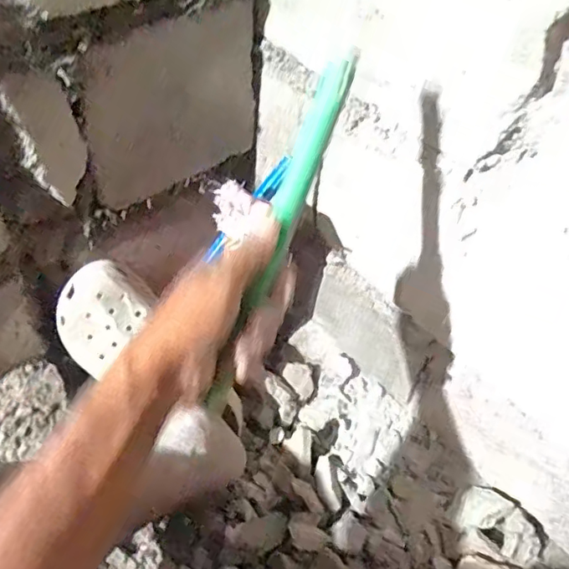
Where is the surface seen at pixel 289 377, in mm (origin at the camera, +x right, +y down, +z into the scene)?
(6, 131, 766)

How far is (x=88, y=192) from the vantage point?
56.7 centimetres

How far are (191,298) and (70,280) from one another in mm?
318

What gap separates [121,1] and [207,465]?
19.73 inches

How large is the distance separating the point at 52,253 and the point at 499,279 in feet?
1.505

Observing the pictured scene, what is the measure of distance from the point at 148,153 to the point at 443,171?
31.2 cm

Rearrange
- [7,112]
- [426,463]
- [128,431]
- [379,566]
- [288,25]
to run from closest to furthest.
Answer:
[128,431] → [7,112] → [288,25] → [379,566] → [426,463]

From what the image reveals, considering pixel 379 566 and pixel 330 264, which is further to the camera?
pixel 330 264

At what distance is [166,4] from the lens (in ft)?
1.610

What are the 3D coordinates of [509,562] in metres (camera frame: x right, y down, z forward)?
(0.259, 0.320, 0.628)

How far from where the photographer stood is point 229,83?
23.80 inches

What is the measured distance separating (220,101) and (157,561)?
0.526 meters

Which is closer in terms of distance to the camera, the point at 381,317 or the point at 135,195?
the point at 135,195

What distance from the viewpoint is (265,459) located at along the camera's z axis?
2.322 feet

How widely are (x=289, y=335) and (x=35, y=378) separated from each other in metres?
0.350

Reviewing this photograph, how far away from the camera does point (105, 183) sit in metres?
0.576

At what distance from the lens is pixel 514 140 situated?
0.443m

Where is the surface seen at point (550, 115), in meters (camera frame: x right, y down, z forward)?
(0.201, -0.127, 0.412)

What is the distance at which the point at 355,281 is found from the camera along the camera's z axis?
0.692m

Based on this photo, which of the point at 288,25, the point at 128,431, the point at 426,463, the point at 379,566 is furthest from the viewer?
the point at 426,463

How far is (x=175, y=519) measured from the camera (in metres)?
0.645

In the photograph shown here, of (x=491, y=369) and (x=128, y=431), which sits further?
(x=491, y=369)

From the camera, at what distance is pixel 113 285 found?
0.606m
